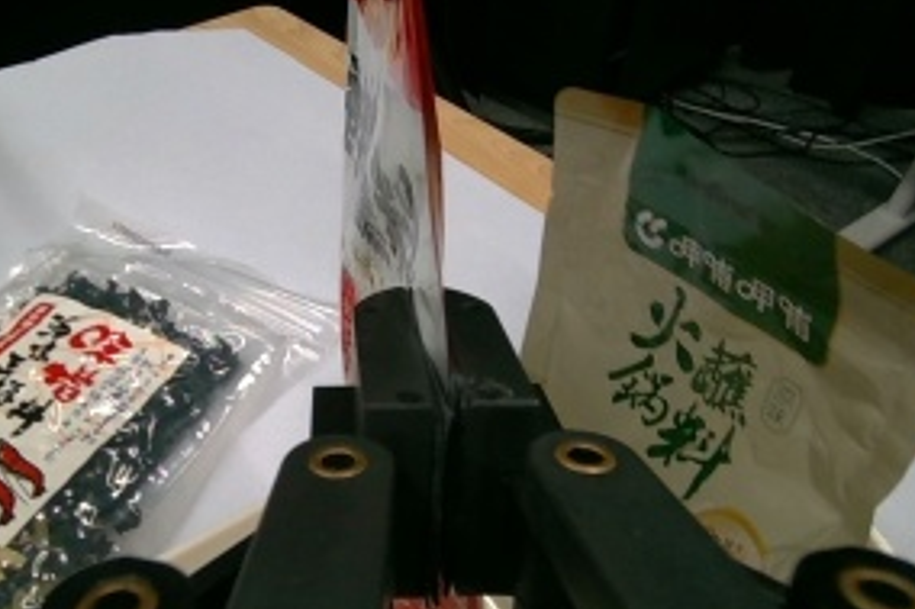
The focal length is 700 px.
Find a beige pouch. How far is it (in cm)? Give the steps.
Pixel: (732, 346)
Endpoints: (546, 238), (907, 468)
Size in pixels = sqrt((907 - 546)^2 + (468 - 238)^2) = 428 px
Real size ≈ 12.2 cm
Distance from the camera = focal length * real size / size in pixels = 700 * 12.2 / 428 = 20.0 cm
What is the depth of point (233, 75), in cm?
60.1
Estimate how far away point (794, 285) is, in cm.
17.5
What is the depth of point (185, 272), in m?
0.40
